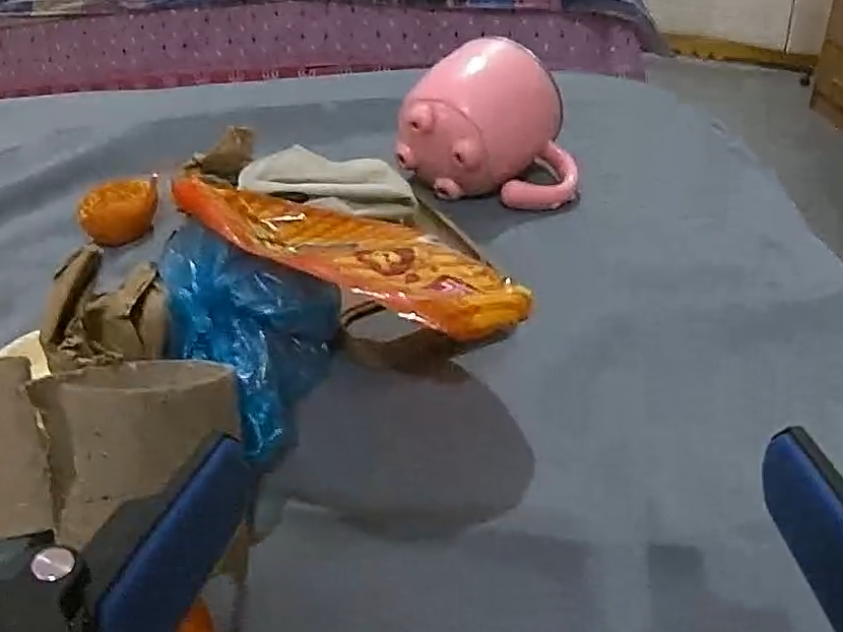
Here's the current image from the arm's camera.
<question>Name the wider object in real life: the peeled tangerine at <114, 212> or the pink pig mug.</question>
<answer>The pink pig mug</answer>
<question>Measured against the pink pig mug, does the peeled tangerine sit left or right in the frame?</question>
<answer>Left</answer>
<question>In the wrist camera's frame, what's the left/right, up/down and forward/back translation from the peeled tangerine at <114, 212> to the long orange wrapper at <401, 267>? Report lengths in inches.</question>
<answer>Right: 6.5 inches, down: 1.0 inches and back: 3.0 inches</answer>
